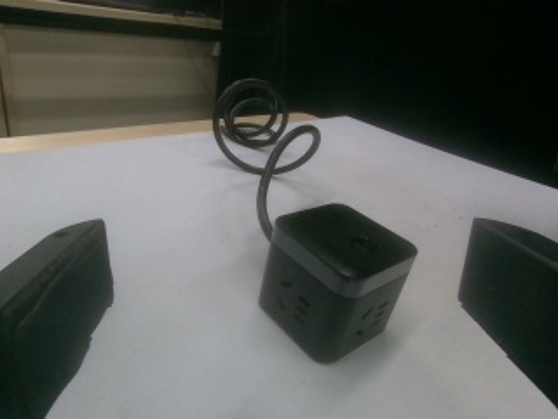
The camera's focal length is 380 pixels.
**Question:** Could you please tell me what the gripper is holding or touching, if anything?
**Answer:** The gripper is open and doesn't appear to be holding anything.

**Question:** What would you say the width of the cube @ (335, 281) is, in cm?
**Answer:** 7.5 cm

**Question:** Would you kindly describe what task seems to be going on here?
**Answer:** The gripper seems to be lining up to pick up a dark cube-shaped power socket with a coiled cable.

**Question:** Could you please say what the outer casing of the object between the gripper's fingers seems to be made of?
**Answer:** It looks like plastic.

